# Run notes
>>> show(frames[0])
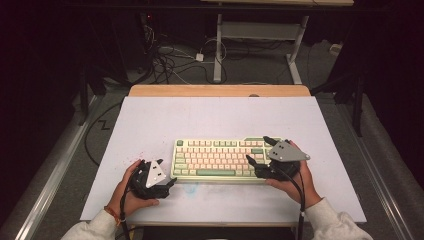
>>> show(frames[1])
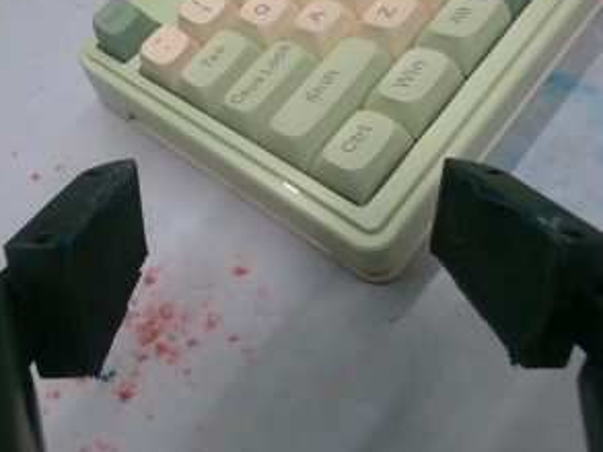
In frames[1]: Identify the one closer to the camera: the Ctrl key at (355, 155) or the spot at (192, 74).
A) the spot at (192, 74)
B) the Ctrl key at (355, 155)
B)
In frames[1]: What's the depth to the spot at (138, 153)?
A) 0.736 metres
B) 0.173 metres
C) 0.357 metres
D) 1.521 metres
B)
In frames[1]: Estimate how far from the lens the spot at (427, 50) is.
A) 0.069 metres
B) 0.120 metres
B)
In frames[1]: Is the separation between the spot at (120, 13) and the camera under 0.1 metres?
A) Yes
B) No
B)
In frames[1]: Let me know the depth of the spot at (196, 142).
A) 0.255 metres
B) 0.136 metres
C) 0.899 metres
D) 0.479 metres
B)
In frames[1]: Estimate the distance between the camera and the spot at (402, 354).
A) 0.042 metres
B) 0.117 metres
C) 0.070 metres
B)
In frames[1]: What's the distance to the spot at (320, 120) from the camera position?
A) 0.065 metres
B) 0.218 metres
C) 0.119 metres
C)
